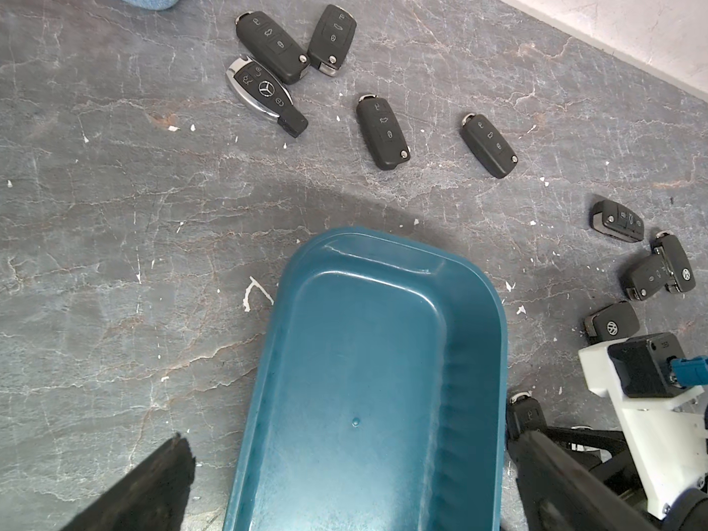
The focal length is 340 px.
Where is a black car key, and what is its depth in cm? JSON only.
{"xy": [269, 43], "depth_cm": 28.7}
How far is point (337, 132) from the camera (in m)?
0.310
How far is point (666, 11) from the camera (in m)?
0.439
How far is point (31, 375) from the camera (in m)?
0.213
